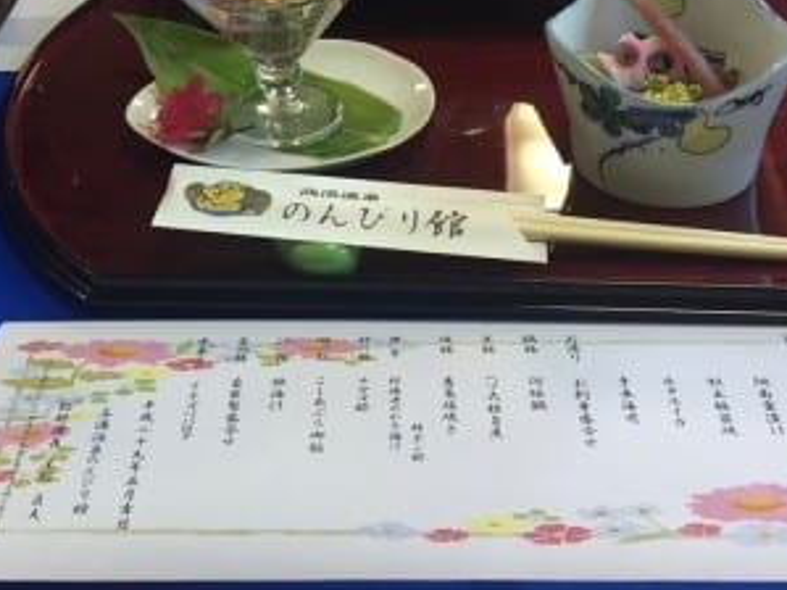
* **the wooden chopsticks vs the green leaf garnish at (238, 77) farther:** green leaf garnish
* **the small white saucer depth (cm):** 83
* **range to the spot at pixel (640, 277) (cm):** 69
